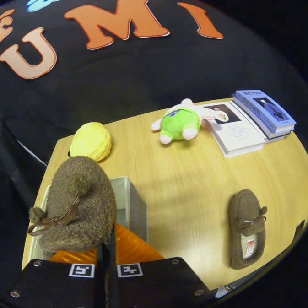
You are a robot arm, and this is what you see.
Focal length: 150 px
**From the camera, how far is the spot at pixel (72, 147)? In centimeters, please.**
46.0

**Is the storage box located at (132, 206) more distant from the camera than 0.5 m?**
No

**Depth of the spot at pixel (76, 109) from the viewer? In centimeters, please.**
66.3

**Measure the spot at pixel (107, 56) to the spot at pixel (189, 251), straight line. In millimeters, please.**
805

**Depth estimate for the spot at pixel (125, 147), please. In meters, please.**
0.546

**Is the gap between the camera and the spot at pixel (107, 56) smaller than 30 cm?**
No

